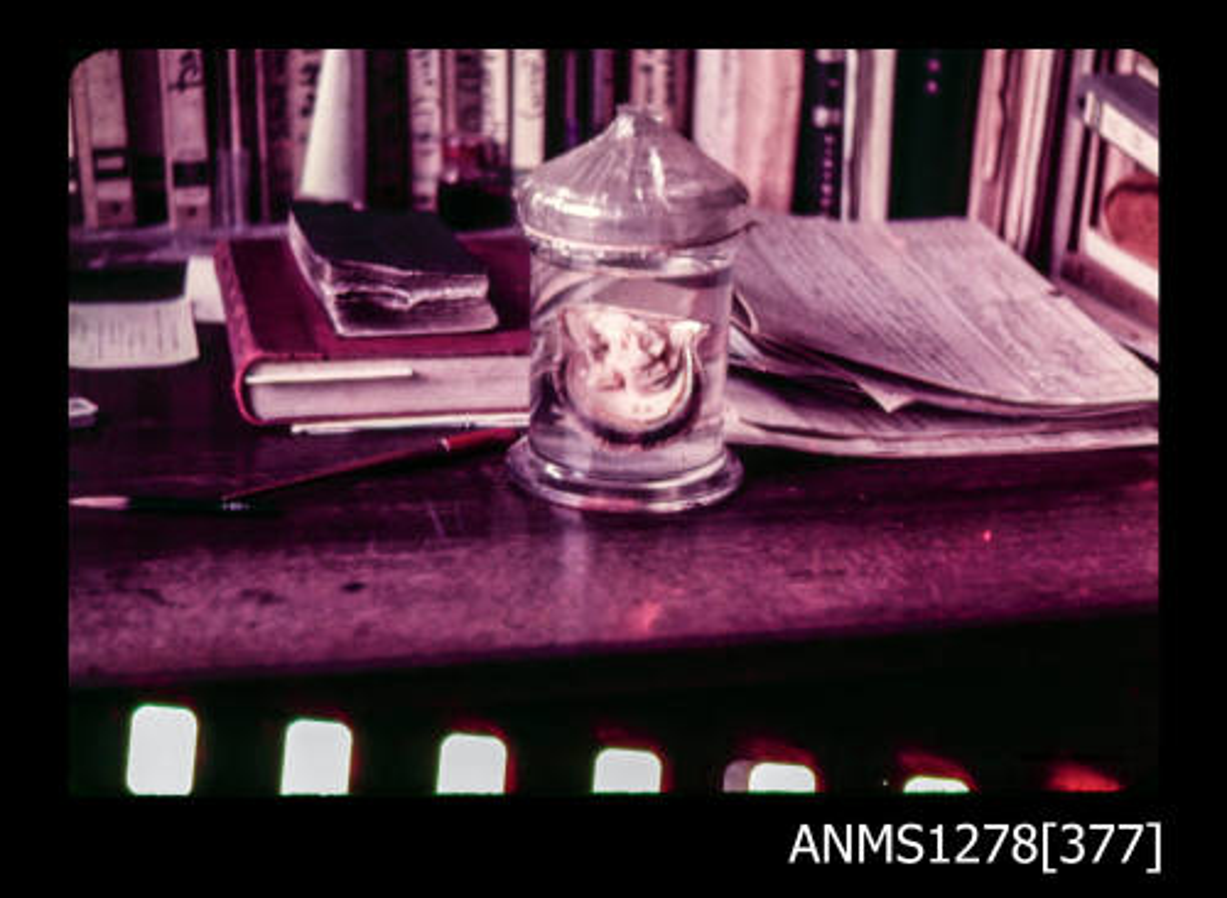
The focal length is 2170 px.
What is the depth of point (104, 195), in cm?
163.2
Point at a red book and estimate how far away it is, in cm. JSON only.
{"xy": [369, 364], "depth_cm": 122.8}
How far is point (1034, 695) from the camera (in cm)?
126.4
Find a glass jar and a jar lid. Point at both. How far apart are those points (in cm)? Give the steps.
Glass jar: pixel (631, 322), depth ≈ 114.7 cm
Jar lid: pixel (631, 190), depth ≈ 113.8 cm
Offset in the image plane ≈ 6.9 cm
Depth offset = 114.7 - 113.8 = 0.9 cm
Distance = √(offset in the image plane² + depth offset²) = √(6.9² + 0.9²) = 7.0 cm
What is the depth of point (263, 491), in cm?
115.1
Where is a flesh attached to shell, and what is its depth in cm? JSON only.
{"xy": [629, 371], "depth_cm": 115.1}
